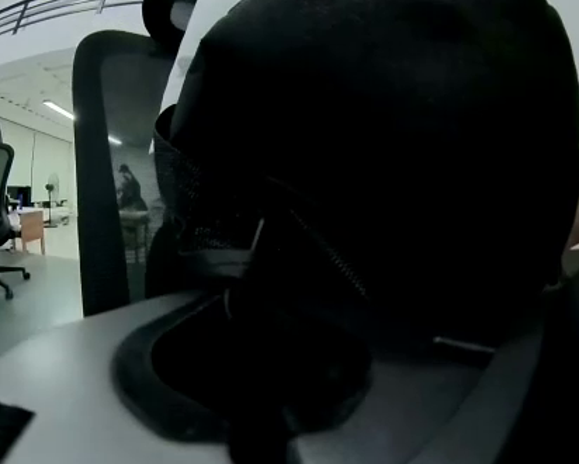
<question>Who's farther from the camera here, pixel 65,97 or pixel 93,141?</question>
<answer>pixel 65,97</answer>
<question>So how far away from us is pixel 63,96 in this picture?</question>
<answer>approximately 1.84 metres</answer>
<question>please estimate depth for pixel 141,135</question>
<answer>approximately 0.18 metres</answer>
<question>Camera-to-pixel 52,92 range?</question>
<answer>approximately 1.61 metres</answer>
